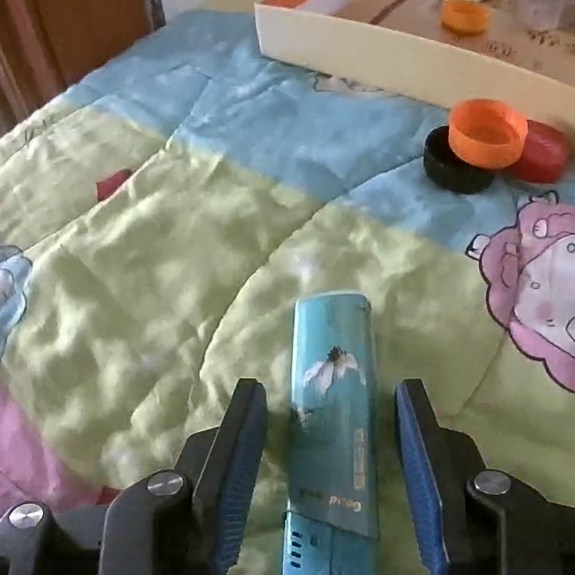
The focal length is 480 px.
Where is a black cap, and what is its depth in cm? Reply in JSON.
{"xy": [449, 163], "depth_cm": 17.0}
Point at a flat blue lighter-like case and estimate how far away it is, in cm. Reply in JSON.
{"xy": [331, 436], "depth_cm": 11.3}
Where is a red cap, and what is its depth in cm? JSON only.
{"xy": [541, 151], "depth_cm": 17.3}
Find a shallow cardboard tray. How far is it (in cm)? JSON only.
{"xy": [495, 74], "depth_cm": 18.1}
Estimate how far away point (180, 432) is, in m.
0.124
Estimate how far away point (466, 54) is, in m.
0.182
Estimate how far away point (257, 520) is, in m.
0.109
